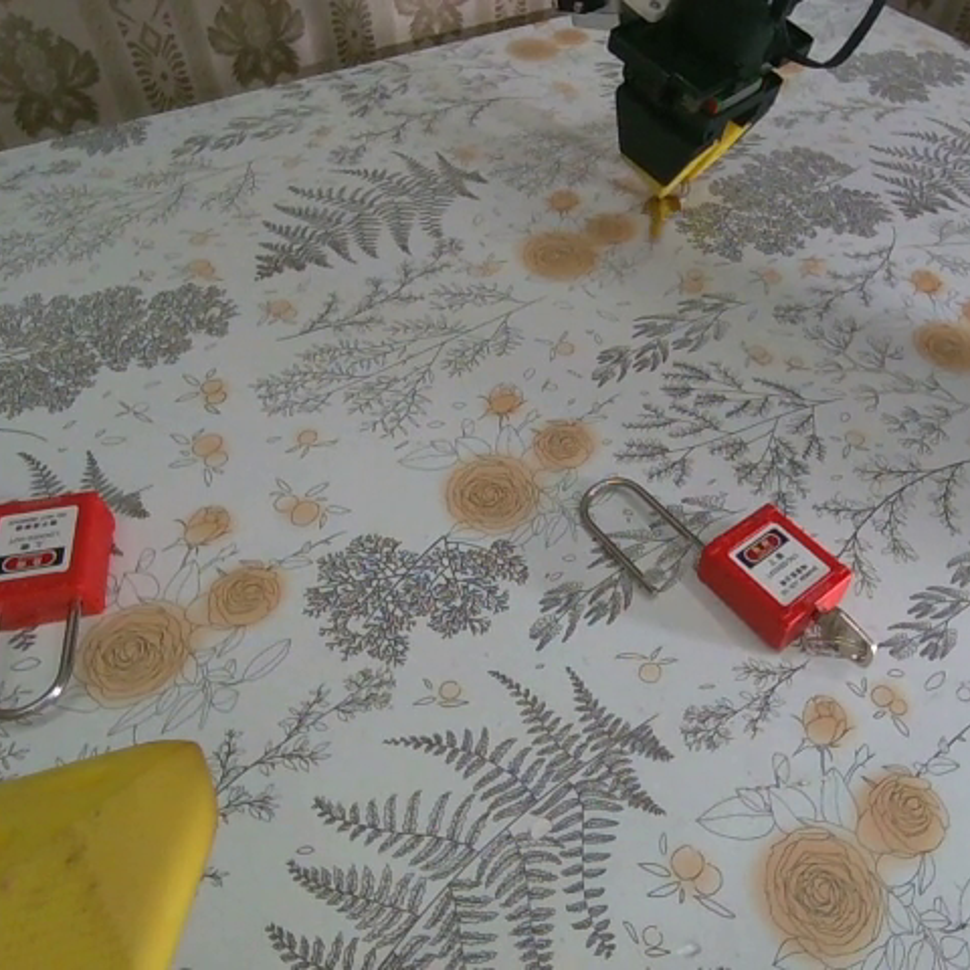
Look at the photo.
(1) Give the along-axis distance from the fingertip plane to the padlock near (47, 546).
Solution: 178 mm.
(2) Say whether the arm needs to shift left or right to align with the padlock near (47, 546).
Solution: Left.
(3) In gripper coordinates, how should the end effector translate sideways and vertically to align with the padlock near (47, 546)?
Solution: 203 mm to the left / 73 mm down.
